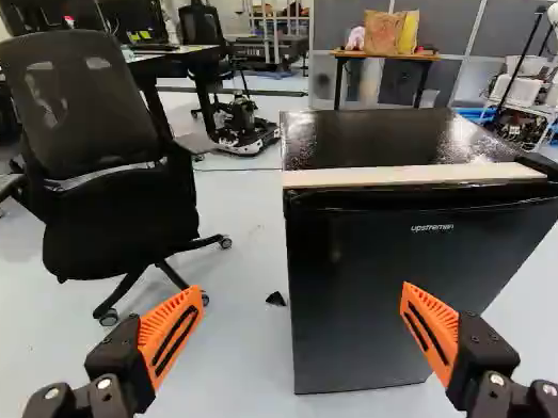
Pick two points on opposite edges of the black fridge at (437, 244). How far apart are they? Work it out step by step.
True size ≈ 44.3 cm
Opposite edges: (287, 253), (542, 238)
Size in the image = √((542 − 287)² + (253 − 238)²) = 255 px
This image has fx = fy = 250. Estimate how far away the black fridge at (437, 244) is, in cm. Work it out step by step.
Distance from the camera = focal length × true size ÷ size in the image = 250 × 44.3 ÷ 255 = 43.4 cm
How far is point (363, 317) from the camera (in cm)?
56.0
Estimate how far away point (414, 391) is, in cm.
85.5
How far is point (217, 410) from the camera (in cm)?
81.2
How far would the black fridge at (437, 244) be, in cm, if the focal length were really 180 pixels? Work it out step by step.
Distance from the camera = focal length × true size ÷ size in the image = 180 × 44.3 ÷ 255 = 31.3 cm
